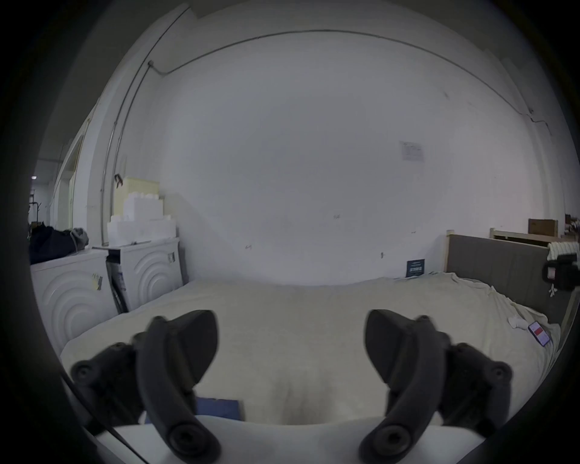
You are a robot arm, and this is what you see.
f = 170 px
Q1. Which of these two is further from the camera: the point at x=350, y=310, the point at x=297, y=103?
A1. point at x=297, y=103

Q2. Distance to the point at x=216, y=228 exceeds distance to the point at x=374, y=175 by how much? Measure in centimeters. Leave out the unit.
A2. 18.4

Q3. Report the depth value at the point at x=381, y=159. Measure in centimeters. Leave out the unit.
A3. 108.1

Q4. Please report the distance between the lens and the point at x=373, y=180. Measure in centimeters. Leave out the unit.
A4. 110.3

